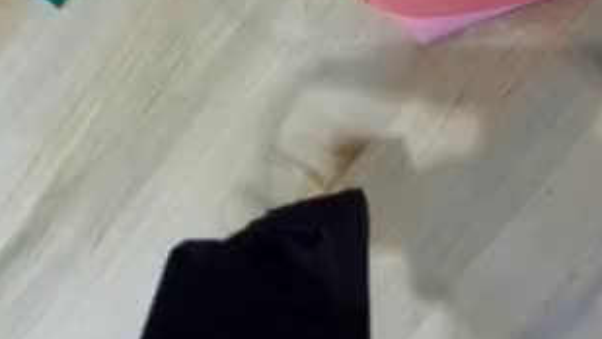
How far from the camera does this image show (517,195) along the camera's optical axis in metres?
0.399

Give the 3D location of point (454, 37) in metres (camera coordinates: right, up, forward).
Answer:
(0.089, 0.076, 0.402)

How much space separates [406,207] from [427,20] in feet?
0.355

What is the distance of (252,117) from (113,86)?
0.291 ft

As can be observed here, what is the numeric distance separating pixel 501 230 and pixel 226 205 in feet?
0.538

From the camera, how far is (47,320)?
1.513 feet

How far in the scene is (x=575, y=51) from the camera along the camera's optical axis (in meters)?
0.389

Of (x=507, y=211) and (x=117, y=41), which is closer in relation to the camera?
(x=507, y=211)

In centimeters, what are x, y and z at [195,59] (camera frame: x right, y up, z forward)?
(-6.3, 6.6, 43.4)

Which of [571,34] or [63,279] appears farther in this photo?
[63,279]

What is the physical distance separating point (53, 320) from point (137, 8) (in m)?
0.200

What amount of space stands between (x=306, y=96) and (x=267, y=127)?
0.030m

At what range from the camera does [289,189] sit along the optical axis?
1.397 feet

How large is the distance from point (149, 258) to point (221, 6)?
6.27 inches

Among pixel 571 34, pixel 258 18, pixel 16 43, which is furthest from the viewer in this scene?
pixel 16 43

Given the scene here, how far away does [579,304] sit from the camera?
0.395 metres

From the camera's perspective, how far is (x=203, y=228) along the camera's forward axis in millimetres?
439

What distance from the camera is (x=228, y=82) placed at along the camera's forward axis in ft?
1.412

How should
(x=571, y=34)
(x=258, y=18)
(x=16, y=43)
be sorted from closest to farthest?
(x=571, y=34) < (x=258, y=18) < (x=16, y=43)

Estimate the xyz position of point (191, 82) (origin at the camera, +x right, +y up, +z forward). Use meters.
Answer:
(-0.065, 0.052, 0.435)

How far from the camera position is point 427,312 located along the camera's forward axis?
1.353 feet

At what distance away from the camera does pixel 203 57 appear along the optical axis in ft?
1.420
